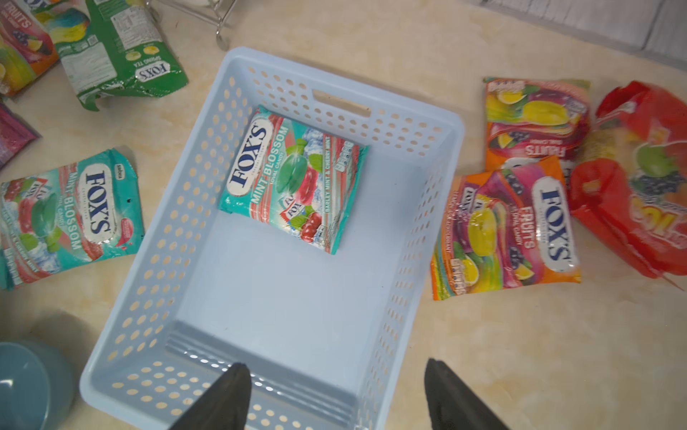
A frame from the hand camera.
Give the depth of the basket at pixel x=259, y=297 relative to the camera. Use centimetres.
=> 28.9 centimeters
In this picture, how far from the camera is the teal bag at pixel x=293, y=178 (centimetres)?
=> 28.6 centimeters
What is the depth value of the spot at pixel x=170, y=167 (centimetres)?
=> 32.3 centimeters
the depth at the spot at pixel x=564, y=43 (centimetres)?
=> 32.9 centimeters
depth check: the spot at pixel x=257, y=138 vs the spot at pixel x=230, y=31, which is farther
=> the spot at pixel x=230, y=31
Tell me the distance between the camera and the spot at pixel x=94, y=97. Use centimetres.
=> 31.5 centimeters
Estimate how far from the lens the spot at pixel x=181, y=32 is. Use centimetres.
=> 35.2 centimeters
